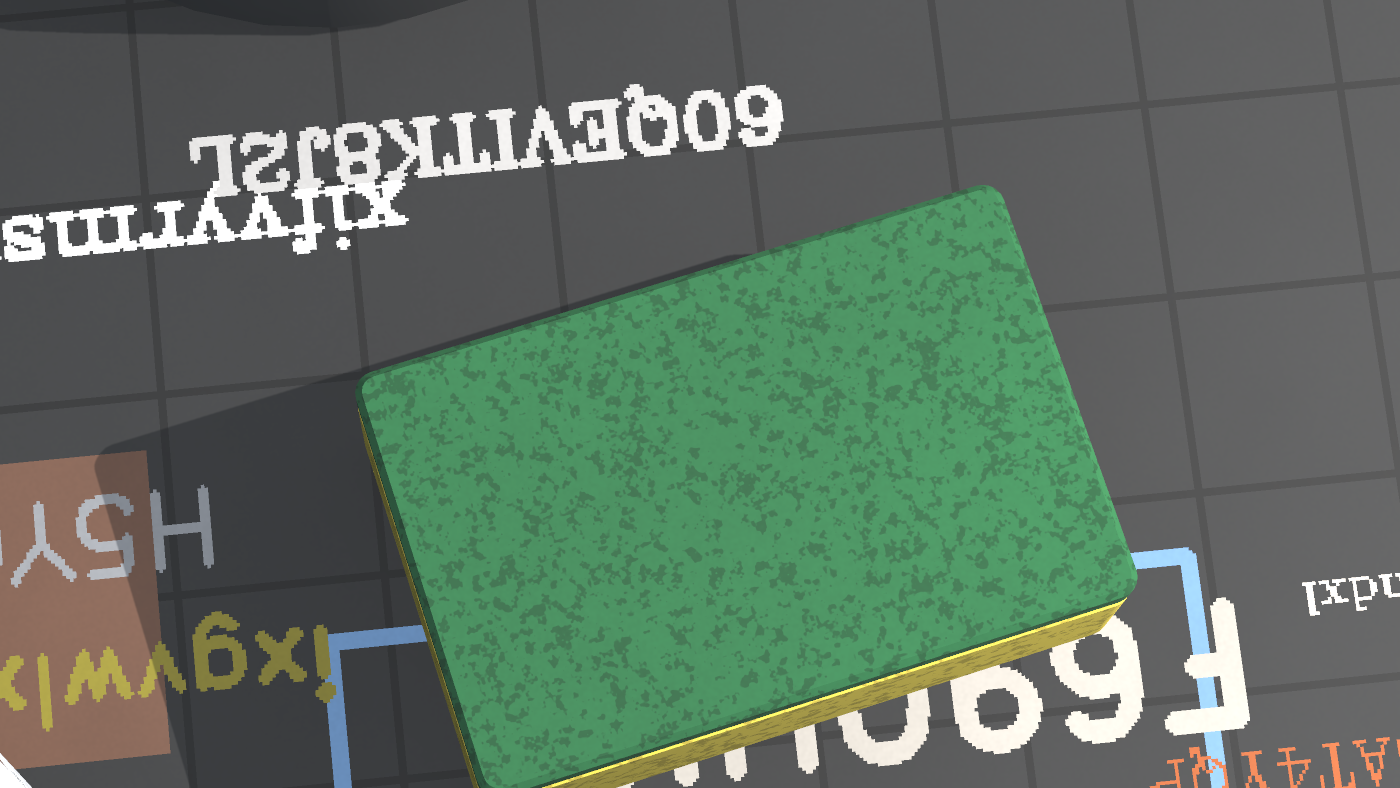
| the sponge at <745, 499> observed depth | 22.2 inches |
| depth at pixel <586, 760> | 21.8 inches |
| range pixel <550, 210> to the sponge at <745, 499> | 2.7 inches |
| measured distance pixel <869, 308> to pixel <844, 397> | 0.5 inches |
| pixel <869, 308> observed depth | 22.5 inches |
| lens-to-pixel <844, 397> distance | 22.4 inches |
